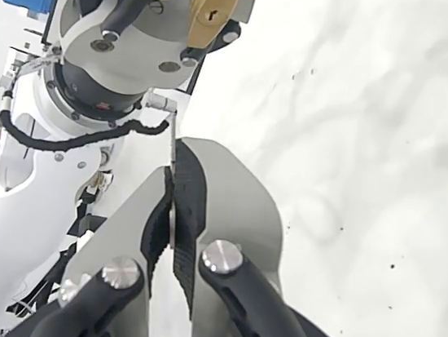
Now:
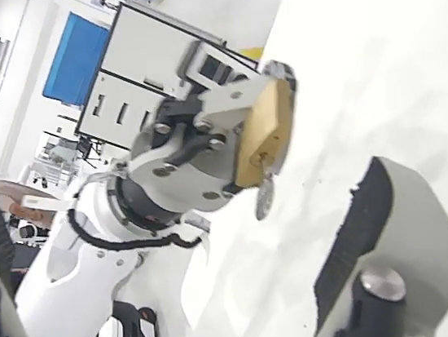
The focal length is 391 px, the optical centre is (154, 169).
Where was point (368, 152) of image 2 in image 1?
[371, 35]
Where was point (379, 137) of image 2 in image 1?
[384, 15]
